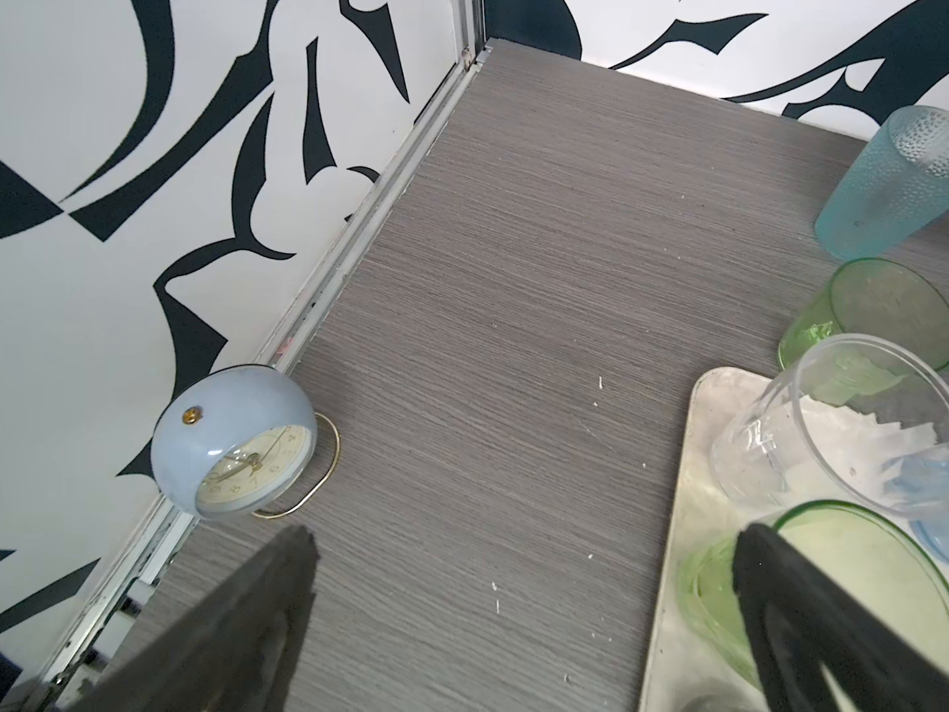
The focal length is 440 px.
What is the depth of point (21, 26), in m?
0.207
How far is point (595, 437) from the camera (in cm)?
34.4
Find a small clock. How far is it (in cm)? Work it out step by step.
Location: (236, 431)
Edges: (190, 386), (275, 497)
Apparent size = √((275 − 190)² + (497 − 386)²) = 140 px
Actual size ≈ 8.8 cm
Distance from the camera = focal length × actual size / apparent size = 440 × 8.8 / 140 = 27.7 cm
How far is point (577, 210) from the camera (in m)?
0.446
